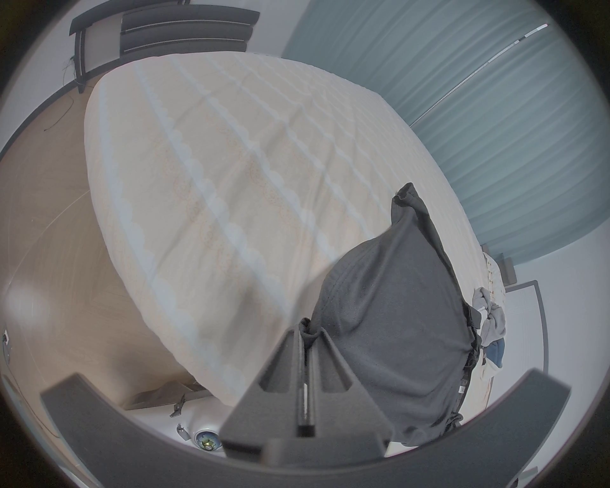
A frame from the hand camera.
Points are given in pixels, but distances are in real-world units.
Distance between pixel (x=270, y=212) and pixel (x=164, y=324) please
Reply in plain English. ~5.4 in
What's the range from the camera to pixel (x=164, y=324)? Reply in plain English. The depth is 3.7 in.
distance camera pixel (x=330, y=202)
Reply in plain English. Around 8.2 in.
